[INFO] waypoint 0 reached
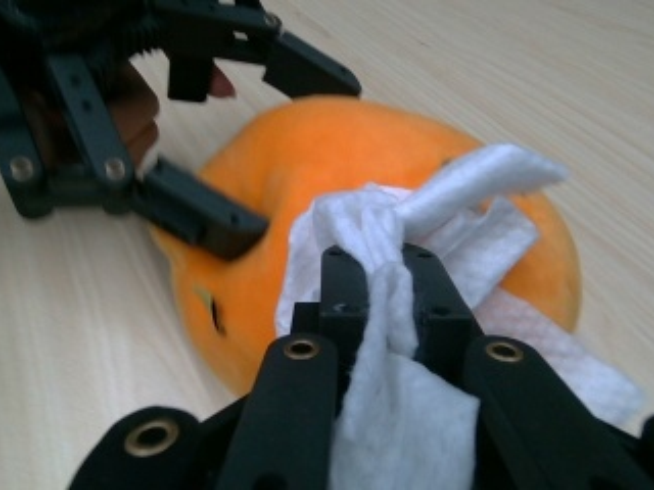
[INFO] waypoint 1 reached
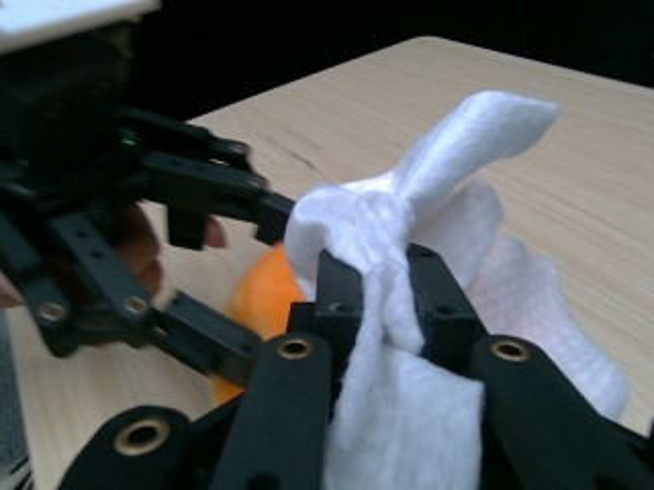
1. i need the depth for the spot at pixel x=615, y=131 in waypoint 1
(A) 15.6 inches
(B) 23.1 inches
(A)
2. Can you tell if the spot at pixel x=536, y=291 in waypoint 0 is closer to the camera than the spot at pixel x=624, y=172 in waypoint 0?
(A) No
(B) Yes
(B)
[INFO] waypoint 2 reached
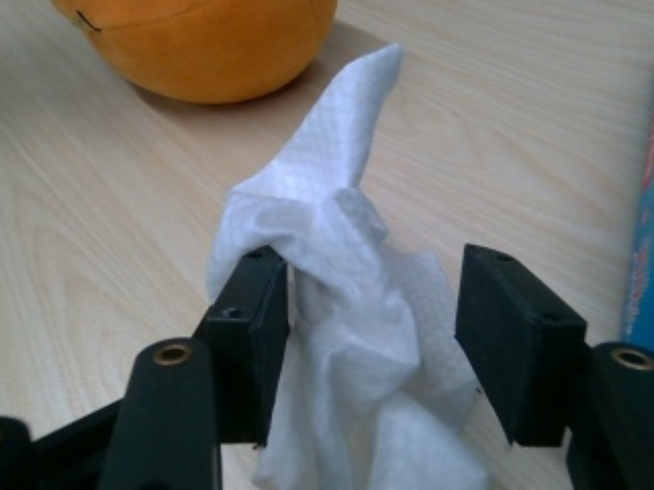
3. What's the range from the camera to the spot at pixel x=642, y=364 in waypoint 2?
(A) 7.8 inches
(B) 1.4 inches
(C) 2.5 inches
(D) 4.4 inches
(C)
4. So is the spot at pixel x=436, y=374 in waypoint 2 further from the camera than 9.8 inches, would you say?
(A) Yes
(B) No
(B)
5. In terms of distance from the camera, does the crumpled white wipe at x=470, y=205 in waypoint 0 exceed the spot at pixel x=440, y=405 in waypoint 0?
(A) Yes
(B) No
(A)
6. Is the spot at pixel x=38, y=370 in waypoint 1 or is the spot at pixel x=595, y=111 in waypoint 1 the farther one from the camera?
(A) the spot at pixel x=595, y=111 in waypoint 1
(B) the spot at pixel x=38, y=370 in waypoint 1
(A)
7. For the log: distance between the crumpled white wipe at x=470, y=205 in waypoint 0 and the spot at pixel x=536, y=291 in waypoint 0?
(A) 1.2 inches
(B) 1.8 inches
(A)
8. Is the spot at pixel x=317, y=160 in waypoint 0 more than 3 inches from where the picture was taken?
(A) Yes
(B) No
(A)
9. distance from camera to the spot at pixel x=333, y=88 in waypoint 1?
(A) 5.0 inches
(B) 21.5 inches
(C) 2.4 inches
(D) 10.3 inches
(B)
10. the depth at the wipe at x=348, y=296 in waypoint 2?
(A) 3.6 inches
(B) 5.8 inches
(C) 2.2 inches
(A)
